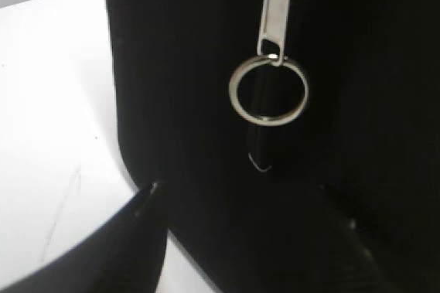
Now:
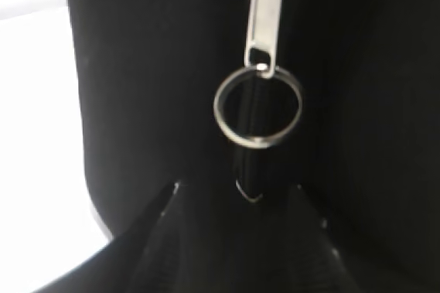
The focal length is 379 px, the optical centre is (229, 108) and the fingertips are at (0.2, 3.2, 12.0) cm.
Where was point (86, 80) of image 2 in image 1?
[120, 57]
